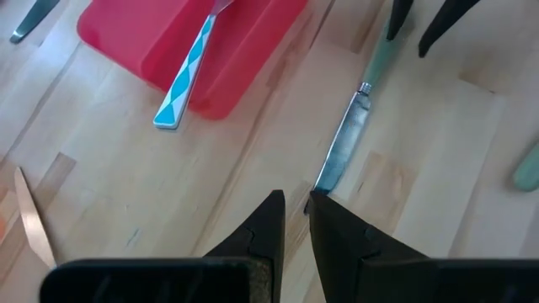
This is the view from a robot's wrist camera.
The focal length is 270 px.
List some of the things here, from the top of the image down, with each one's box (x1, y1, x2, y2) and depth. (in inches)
- blue and white fork: [153, 0, 233, 130], 6.7 in
- red plastic tray: [77, 0, 307, 119], 10.7 in
- knife with green handle: [314, 23, 409, 194], 9.4 in
- silver utensil: [314, 82, 371, 194], 9.4 in
- copper knife: [14, 167, 56, 269], 9.6 in

